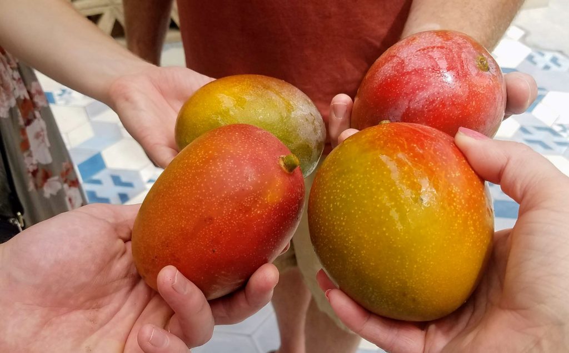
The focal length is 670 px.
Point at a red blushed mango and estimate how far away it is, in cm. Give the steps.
Pixel: (402, 221)
Edge pixels: (362, 131), (443, 315)
Size in the image = √((443 - 362)² + (315 - 131)²) = 201 px
Physical size ≈ 10.5 cm
Distance = focal length × physical size / size in the image = 670 × 10.5 / 201 = 35.0 cm
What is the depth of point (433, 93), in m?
0.38
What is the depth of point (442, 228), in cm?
34.1
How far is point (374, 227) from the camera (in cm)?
34.4
